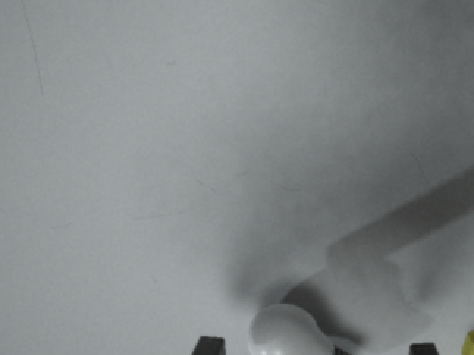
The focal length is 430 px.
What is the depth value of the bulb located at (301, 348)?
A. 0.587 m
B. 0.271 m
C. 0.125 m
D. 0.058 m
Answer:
C
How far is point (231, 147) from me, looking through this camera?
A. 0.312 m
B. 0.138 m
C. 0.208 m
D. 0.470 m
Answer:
B
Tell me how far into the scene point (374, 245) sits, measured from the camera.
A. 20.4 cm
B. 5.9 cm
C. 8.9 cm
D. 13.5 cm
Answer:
D
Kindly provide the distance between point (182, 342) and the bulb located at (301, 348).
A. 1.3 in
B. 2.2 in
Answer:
B
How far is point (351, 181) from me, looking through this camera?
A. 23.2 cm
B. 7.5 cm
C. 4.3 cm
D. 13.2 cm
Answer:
D
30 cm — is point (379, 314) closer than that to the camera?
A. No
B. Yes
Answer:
B
